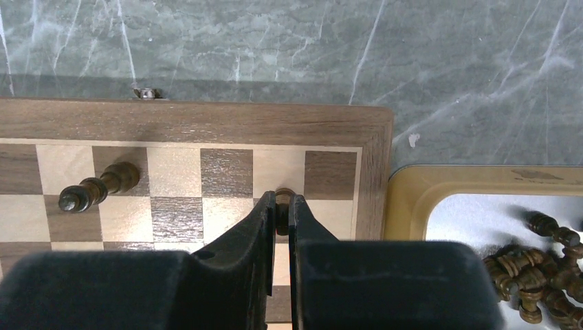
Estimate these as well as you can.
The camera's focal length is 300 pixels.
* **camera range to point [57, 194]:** 17.4 cm.
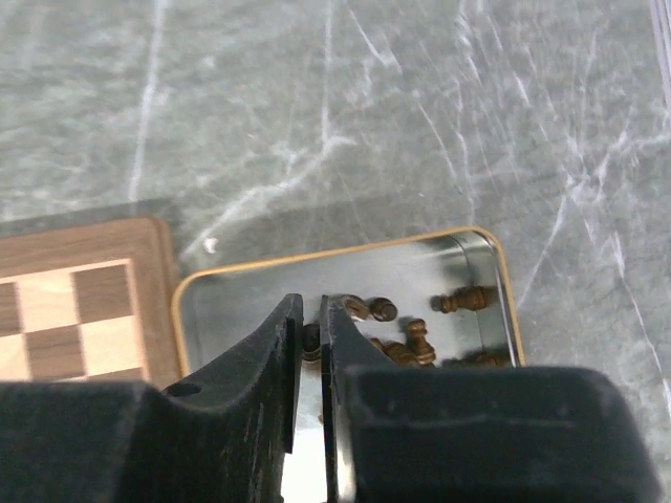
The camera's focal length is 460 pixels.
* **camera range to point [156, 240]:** 26.5 cm.
